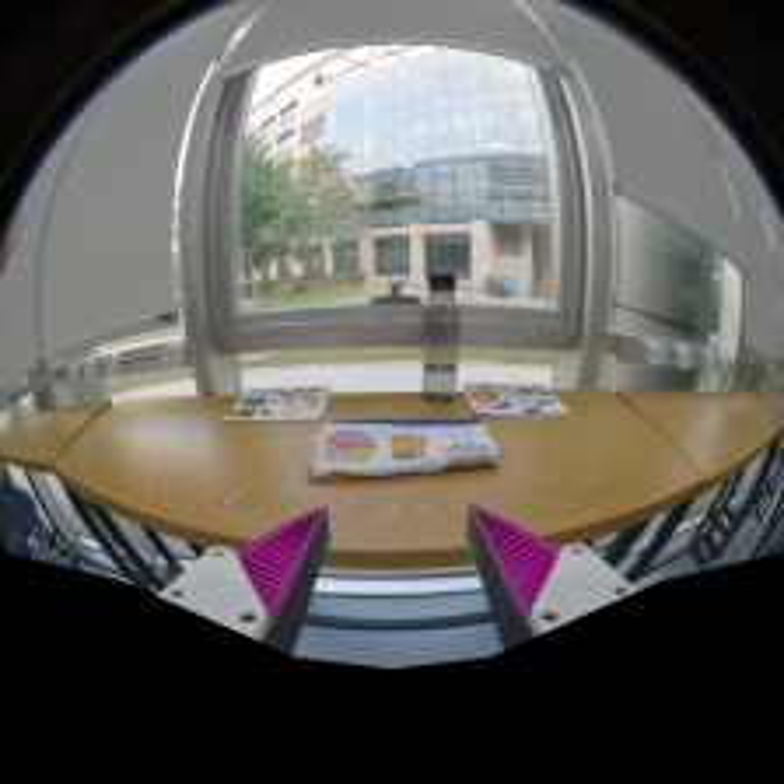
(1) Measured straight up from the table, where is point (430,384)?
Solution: 1.5 in
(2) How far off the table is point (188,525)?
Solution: 0.0 in
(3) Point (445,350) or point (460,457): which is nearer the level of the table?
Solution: point (460,457)
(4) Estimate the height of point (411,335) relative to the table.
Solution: 4.3 in
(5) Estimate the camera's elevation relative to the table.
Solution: 10.8 in
